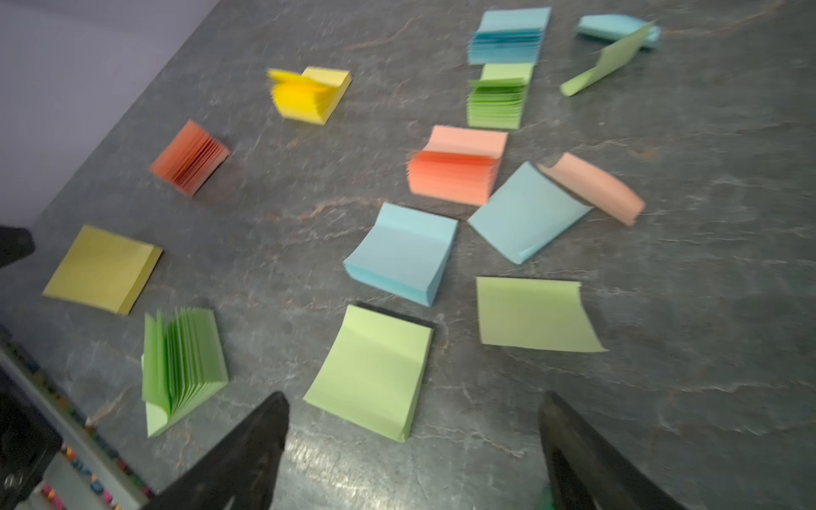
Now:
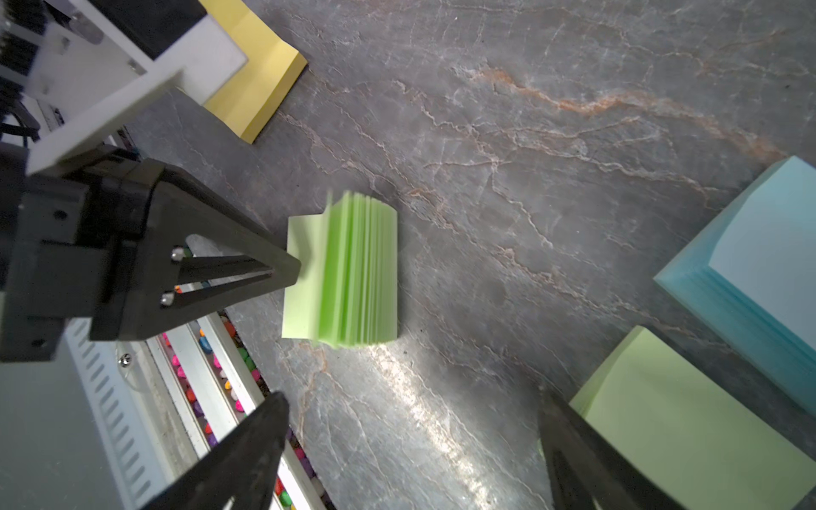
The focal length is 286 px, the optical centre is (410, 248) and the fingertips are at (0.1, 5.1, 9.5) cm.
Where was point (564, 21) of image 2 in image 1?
[295, 180]
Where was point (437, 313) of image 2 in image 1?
[257, 358]
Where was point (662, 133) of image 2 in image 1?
[346, 212]
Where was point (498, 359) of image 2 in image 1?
[294, 365]
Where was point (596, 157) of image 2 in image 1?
[321, 235]
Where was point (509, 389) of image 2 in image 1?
[303, 380]
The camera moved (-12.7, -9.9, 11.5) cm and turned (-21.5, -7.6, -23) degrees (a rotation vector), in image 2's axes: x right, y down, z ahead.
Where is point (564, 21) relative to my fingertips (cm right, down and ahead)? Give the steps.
Same point in image 1: (295, 180)
Lens distortion: small
With the camera's turn undone = (295, 180) rotated by (21.5, 7.6, 23) degrees = (382, 15)
Parallax in x = 382 - 564 = -182 px
Pixels from centre = 382 - 410 = -28 px
Depth = (focal length · move right - pixels from centre · move ahead) / parallax = (286 · (-12.7) - (-28) · 11.5) / (-182) = (-3632.2 - (-322)) / (-182) = -3310.2 / (-182) = 18.2 cm
Right of the camera ≈ 9.8 cm
Down from the camera ≈ -13.5 cm
Offset = (right, down, depth) - fingertips = (9.8, -13.5, 18.2) - (0.1, 5.1, 9.5) = (9.7, -18.6, 8.7) cm
Would the fingertips close on that exact spot? no
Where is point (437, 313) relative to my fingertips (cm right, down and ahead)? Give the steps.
Same point in image 1: (257, 358)
Lens distortion: small
With the camera's turn undone = (257, 358) rotated by (21.5, 7.6, 23) degrees = (299, 191)
Parallax in x = 299 - 437 = -138 px
Pixels from centre = 299 - 410 = -111 px
Depth = (focal length · move right - pixels from centre · move ahead) / parallax = (286 · (-12.7) - (-111) · 11.5) / (-138) = (-3632.2 - (-1276.5)) / (-138) = -2355.7 / (-138) = 17.1 cm
Right of the camera ≈ 1.7 cm
Down from the camera ≈ 3.6 cm
Offset = (right, down, depth) - fingertips = (1.7, 3.6, 17.1) - (0.1, 5.1, 9.5) = (1.6, -1.5, 7.6) cm
Would the fingertips close on that exact spot? no
